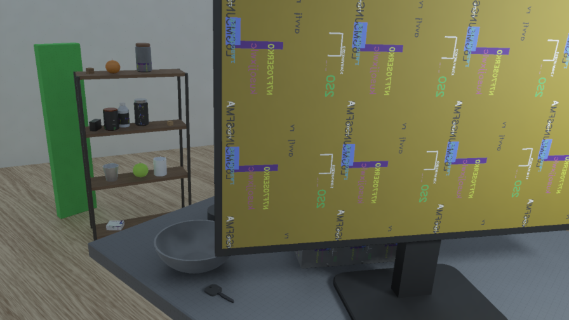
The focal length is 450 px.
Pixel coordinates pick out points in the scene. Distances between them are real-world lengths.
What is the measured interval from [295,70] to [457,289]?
439 millimetres

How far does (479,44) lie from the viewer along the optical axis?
54.8cm

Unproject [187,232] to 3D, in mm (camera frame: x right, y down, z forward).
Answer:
(-173, 128, 793)

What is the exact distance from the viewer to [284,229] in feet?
1.893

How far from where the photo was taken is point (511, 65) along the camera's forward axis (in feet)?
1.861

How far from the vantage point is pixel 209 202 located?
38.52 inches

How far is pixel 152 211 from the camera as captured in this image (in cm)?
284.9

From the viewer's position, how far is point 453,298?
676 mm

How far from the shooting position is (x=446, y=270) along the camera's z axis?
2.446 ft

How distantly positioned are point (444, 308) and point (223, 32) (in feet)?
1.615

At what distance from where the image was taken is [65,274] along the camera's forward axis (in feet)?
7.115

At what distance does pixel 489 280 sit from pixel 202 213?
55.1 centimetres

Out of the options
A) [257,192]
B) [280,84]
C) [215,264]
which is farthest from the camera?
[215,264]

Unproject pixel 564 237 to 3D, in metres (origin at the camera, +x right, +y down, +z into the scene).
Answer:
(0.561, 0.155, 0.899)

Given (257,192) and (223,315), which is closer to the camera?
(257,192)

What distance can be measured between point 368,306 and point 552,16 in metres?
0.454

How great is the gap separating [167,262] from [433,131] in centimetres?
43.5

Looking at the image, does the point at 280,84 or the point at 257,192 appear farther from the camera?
the point at 257,192

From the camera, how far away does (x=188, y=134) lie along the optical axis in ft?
8.313

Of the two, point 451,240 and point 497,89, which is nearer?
point 497,89

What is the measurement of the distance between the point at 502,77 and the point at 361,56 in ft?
0.641

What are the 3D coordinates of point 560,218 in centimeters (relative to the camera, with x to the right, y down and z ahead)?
(41.4, 8.8, 67.2)

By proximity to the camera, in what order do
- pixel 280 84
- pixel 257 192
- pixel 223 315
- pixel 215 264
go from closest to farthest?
pixel 280 84
pixel 257 192
pixel 223 315
pixel 215 264
